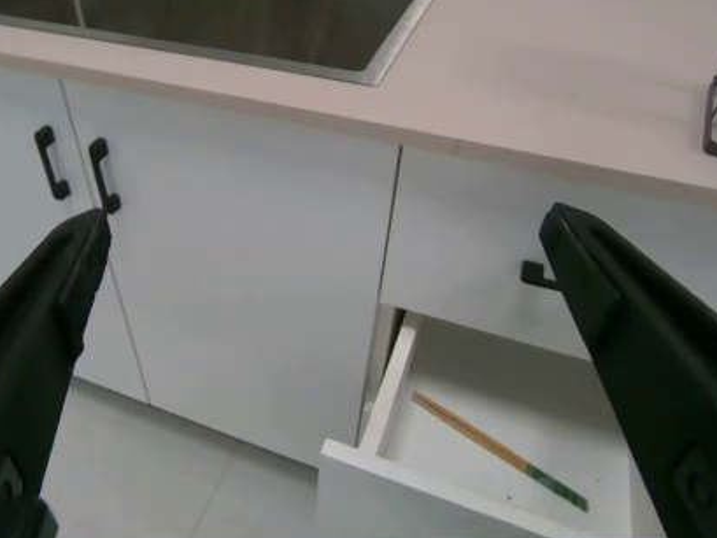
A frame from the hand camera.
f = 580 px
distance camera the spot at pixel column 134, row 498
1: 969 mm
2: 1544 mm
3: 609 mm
1
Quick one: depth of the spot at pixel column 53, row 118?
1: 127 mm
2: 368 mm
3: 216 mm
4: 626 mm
4
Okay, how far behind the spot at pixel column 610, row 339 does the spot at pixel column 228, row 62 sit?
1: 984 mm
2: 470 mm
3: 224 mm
2
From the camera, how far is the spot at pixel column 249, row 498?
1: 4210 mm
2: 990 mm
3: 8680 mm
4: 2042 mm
2
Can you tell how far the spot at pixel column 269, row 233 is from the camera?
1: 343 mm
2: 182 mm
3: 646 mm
3
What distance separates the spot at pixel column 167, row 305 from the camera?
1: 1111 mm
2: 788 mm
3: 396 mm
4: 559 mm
2
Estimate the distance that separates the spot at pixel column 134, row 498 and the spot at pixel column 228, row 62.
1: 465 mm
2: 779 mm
2
